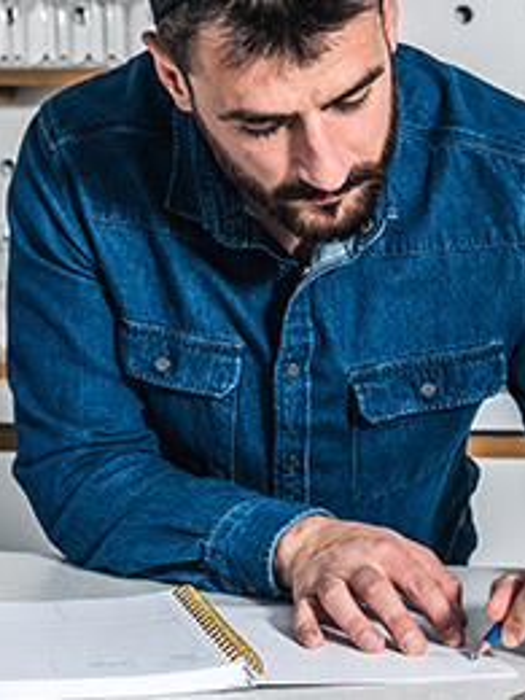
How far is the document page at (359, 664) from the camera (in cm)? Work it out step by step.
Endpoints: (251, 668), (515, 668)
Actual span ≈ 15.5 cm
Span in the image = 515 - 251 = 264 px
Focal length ≈ 1900 px
Depth = focal length × actual span / span in the image = 1900 × 15.5 / 264 = 111.6 cm
